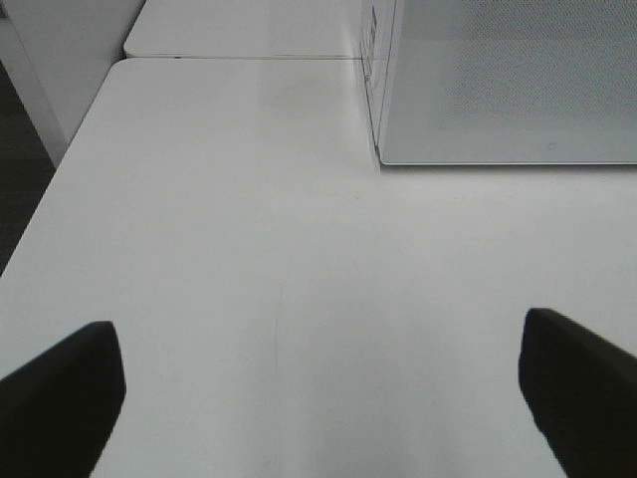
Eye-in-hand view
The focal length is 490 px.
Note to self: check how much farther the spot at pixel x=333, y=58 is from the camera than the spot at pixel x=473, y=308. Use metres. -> 0.280 metres
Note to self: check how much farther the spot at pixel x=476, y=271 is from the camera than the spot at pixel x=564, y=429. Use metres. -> 0.342 metres
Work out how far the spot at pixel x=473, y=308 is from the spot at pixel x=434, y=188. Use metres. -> 0.147 metres
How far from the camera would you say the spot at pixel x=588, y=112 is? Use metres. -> 0.481 metres
